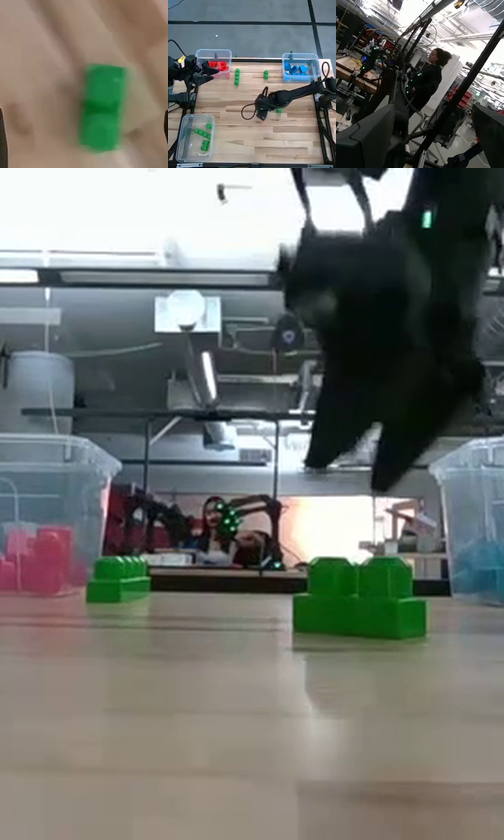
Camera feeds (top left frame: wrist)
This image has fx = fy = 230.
The maximum extent of the green block @ (102,115) is roughly 6.3 centimetres.
For the green block @ (102,115), the width is 2.9 centimetres.
The distance from the camera to the green block @ (102,115) is 15.9 centimetres.
